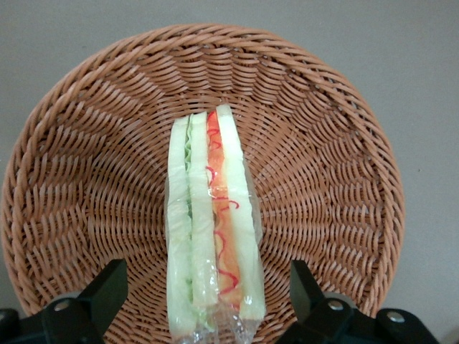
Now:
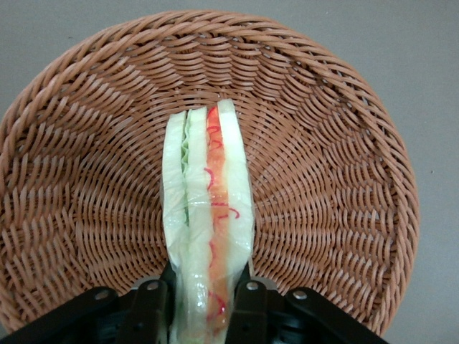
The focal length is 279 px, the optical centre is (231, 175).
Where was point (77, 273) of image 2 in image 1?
[89, 264]
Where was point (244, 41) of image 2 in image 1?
[244, 51]
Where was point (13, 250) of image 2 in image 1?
[33, 241]
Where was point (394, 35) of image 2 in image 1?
[383, 43]
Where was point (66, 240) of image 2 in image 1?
[79, 234]
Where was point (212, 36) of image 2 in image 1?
[215, 46]
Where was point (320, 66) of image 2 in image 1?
[313, 73]
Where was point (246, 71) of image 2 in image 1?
[245, 77]
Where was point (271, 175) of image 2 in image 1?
[269, 173]
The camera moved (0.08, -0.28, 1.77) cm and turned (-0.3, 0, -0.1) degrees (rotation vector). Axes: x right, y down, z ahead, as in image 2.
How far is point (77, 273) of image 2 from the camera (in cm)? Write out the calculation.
In image 1: (89, 264)
Lens distortion: small
Without the rotation = (89, 264) rotated by (0.3, 0, 0.1) degrees = (89, 262)
Shift in x = 89 − 77 = 12 px
Pixels from centre = 89 − 231 = -142 px
Depth = (focal length × move right − pixels from centre × move ahead) / shift = (279 × 0.08 − (-142) × 1.77) / 12 = (22.32 − (-251.34)) / 12 = 273.66 / 12 = 22.8 cm
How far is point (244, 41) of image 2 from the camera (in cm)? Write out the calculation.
In image 1: (244, 51)
Lens distortion: small
Without the rotation = (244, 51) rotated by (0.3, 0, 0.1) degrees = (244, 49)
Shift in y = 49 − 41 = 8 px, too small to triangulate
Depth by eye ≈ 17.3 cm
